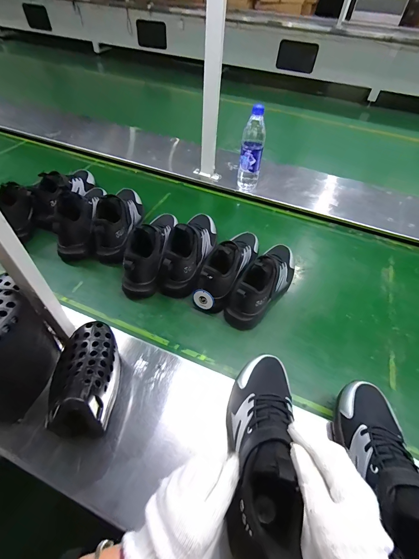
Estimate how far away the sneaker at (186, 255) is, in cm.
63.7
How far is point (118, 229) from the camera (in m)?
0.65
